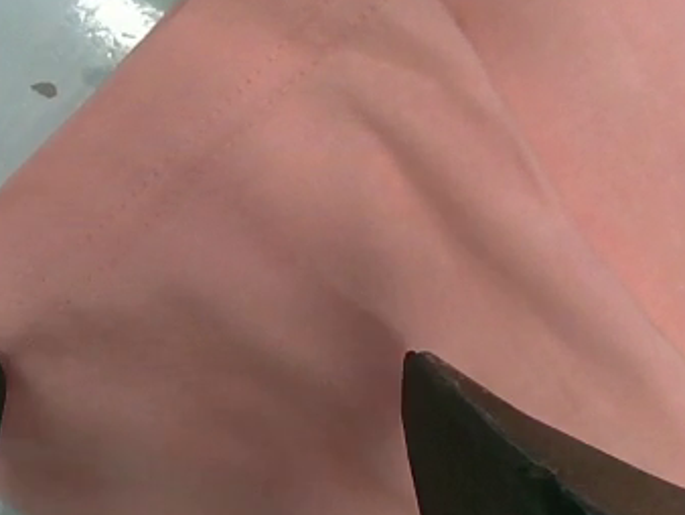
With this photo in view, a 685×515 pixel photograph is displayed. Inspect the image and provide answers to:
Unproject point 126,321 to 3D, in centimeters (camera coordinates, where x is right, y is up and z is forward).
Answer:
(-4.4, -1.3, 15.8)

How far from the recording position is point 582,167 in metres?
0.172

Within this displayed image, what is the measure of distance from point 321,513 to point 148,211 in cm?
7.3

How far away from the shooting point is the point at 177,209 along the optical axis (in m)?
0.157

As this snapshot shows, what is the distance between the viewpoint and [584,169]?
6.76 inches

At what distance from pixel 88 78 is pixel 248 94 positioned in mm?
33

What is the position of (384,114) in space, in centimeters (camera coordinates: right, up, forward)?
(0.8, 2.9, 16.1)

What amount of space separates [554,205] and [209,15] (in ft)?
0.267

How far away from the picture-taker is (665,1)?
0.561 feet

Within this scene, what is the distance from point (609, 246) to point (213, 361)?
3.40 inches

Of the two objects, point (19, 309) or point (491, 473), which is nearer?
point (491, 473)

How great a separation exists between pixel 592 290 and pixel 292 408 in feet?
0.223

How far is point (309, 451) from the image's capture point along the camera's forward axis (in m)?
0.166

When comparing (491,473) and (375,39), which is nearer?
(491,473)

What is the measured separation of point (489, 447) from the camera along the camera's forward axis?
0.337 ft

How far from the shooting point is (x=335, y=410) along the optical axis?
0.543 feet

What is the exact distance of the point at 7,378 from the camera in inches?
6.12

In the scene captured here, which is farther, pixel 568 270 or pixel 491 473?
pixel 568 270

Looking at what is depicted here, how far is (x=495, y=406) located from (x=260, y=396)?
6.0cm

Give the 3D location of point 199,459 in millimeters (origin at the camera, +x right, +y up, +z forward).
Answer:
(-30, -42, 163)

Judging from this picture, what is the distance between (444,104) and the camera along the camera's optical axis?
0.533 ft
